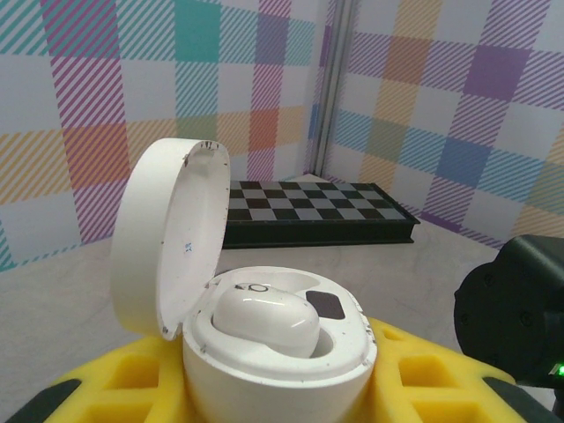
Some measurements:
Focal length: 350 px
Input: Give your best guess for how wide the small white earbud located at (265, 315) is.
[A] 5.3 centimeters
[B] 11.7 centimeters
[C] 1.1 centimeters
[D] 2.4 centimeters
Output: C
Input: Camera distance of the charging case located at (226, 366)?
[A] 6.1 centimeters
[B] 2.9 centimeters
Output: A
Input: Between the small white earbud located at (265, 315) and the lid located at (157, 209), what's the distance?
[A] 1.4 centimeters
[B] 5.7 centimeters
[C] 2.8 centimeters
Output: C
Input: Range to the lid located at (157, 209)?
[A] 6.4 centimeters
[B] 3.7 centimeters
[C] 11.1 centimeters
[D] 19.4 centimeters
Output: A
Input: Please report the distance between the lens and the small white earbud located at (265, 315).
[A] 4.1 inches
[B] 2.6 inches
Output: B
